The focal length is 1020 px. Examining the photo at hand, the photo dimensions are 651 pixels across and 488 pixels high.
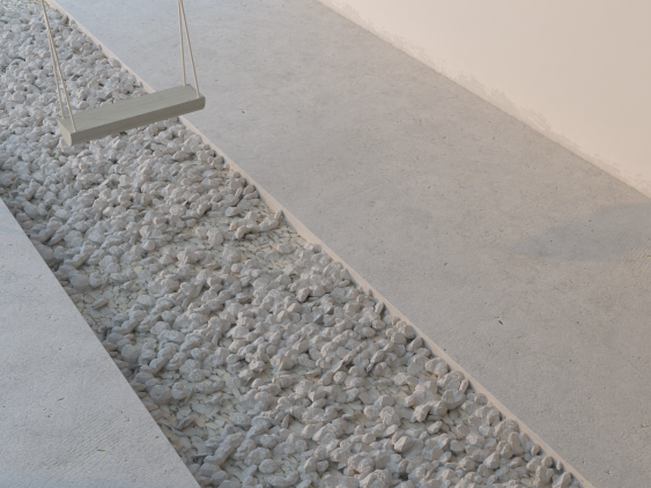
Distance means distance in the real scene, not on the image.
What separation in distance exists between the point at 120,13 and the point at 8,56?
63 cm

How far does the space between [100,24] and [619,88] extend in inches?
104

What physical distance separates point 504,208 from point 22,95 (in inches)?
86.8

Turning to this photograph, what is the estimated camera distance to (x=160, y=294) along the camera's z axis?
10.6 ft

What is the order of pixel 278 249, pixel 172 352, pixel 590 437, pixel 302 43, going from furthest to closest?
1. pixel 302 43
2. pixel 278 249
3. pixel 172 352
4. pixel 590 437

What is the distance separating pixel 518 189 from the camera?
143 inches

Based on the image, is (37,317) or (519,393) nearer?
(519,393)

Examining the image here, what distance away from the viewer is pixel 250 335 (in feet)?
9.89

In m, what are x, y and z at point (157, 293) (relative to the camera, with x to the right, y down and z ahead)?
(-0.54, 0.16, 3.28)

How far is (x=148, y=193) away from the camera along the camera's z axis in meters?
3.75

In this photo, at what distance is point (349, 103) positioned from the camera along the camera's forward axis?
4.27m

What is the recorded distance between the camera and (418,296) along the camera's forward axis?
10.2 feet

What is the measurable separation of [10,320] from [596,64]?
2.12m

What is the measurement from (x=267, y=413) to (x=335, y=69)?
219 centimetres

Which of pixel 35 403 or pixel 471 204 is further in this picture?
pixel 471 204

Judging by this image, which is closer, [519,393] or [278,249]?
[519,393]

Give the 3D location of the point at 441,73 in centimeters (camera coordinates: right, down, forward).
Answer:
(49, -71, 447)

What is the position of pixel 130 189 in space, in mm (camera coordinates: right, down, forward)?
(-717, -197, 3821)

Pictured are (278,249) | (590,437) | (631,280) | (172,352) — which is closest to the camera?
(590,437)

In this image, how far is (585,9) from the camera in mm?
3586

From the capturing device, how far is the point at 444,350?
289 centimetres

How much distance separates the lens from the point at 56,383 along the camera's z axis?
275cm

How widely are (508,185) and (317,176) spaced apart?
0.68 metres
